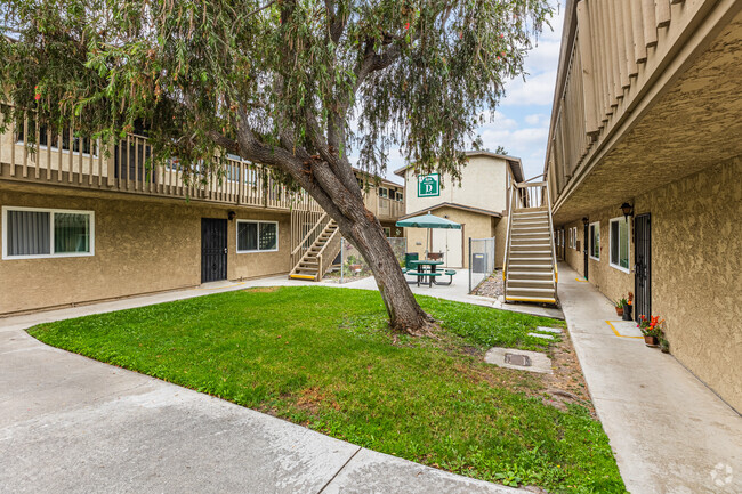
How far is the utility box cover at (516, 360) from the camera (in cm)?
477.0
